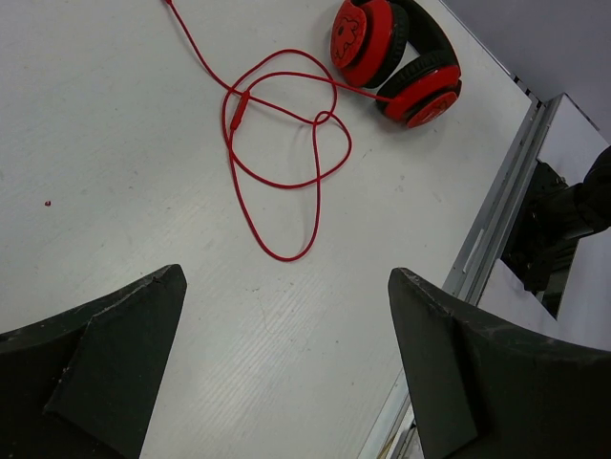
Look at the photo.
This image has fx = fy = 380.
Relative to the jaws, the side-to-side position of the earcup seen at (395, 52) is 10.0 cm right.
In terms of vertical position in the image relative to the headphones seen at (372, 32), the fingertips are further down.
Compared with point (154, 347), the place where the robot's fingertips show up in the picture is higher.
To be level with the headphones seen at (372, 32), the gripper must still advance 30.5 cm.
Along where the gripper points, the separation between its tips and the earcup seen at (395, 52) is 29.4 cm.
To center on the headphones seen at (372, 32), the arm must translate right.
